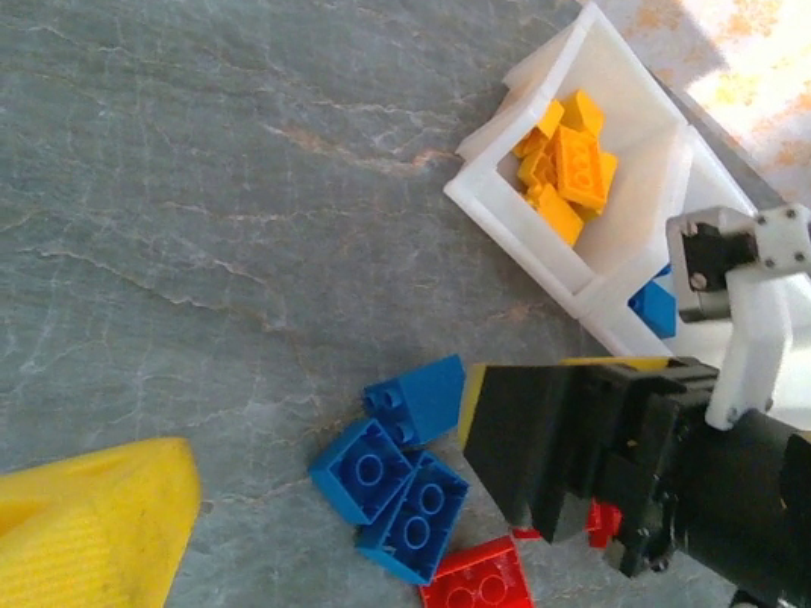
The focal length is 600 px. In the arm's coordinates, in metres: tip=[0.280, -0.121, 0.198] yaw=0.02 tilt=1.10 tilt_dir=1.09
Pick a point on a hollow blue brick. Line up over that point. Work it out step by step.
Hollow blue brick: at (416, 404)
Where the gripper would land: (148, 503)
Gap right in the image ≈ 0.096 m
Gap up in the image ≈ 0.043 m
Image right, in the arm's axes = (cos(yaw), sin(yaw)) = (cos(0.02), sin(0.02)) = (1.000, 0.020)
Image up, in the arm's axes = (-sin(yaw), cos(yaw)) = (-0.020, 1.000)
Move = gap right * image right + gap up * image up = 0.096 * (1.000, 0.020) + 0.043 * (-0.020, 1.000) = (0.095, 0.045) m
Target = tip + move = (0.280, -0.121) + (0.095, 0.045) = (0.375, -0.076) m
Length of the move = sqrt(0.095^2 + 0.045^2) = 0.105 m
Lined up to begin with (within 0.02 m)? 0.105 >= 0.02, so no
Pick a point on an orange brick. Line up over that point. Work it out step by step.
Orange brick: at (581, 184)
Where the gripper would land: (148, 503)
Gap right in the image ≈ 0.215 m
Gap up in the image ≈ 0.202 m
Image right, in the arm's axes = (cos(yaw), sin(yaw)) = (cos(0.02), sin(0.02)) = (1.000, 0.020)
Image up, in the arm's axes = (-sin(yaw), cos(yaw)) = (-0.020, 1.000)
Move = gap right * image right + gap up * image up = 0.215 * (1.000, 0.020) + 0.202 * (-0.020, 1.000) = (0.211, 0.206) m
Target = tip + move = (0.280, -0.121) + (0.211, 0.206) = (0.491, 0.085) m
Length of the move = sqrt(0.211^2 + 0.206^2) = 0.295 m
Lined up to begin with (within 0.02 m)? 0.295 >= 0.02, so no
